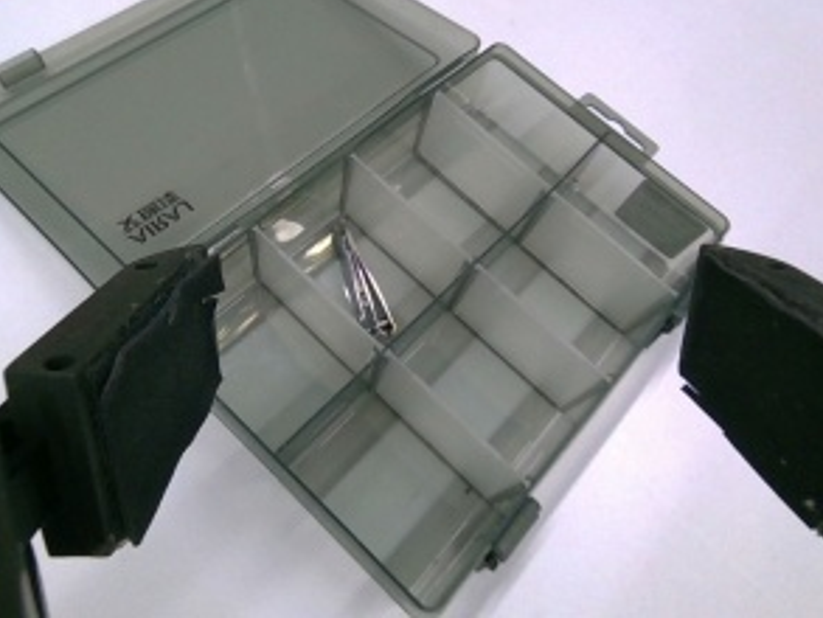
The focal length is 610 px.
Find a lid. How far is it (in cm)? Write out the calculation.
Pixel: (141, 130)
Edges: (11, 201), (413, 0)
Apparent size = sqrt((413 - 11)**2 + (201 - 0)**2) = 449 px
True size ~ 20.2 cm
Distance from the camera = focal length * true size / apparent size = 610 * 20.2 / 449 = 27.4 cm
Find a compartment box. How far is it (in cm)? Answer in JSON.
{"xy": [279, 116], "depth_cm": 27.0}
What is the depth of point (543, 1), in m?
0.356
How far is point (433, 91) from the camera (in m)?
0.251
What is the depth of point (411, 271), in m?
0.256
